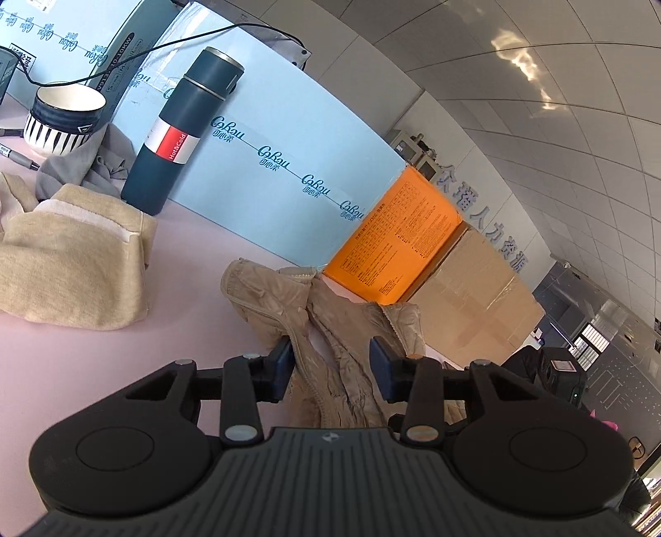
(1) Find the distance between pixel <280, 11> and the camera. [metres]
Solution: It's roughly 3.220 metres from the lens.
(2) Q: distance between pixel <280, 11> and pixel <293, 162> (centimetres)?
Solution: Looks like 450.8 centimetres.
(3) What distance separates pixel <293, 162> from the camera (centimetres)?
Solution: 47.6 centimetres, roughly.
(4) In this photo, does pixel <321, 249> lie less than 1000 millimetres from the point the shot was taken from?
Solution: yep
